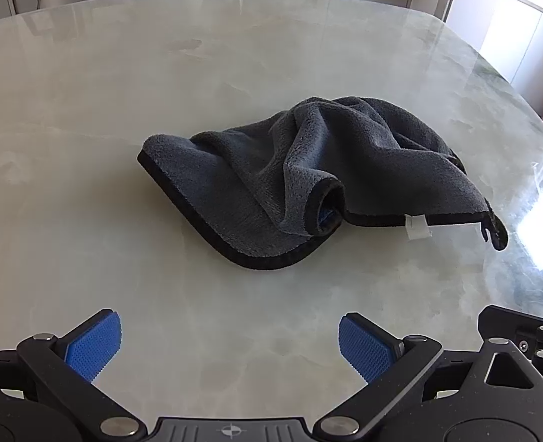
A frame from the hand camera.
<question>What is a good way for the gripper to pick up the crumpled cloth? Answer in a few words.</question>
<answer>Pinch a raised fold</answer>
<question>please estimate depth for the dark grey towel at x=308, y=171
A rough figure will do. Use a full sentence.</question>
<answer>The distance between the lens and the dark grey towel at x=308, y=171 is 25 centimeters.</answer>
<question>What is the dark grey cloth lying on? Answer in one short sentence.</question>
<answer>The cloth is lying on a pale, marble-look table.</answer>
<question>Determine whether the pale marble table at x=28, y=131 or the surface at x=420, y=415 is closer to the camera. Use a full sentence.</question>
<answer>Looking at the pale marble table at x=28, y=131 and the surface at x=420, y=415, what sits nearer the lens is the surface at x=420, y=415.</answer>
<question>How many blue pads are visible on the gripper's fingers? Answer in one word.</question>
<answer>Two</answer>
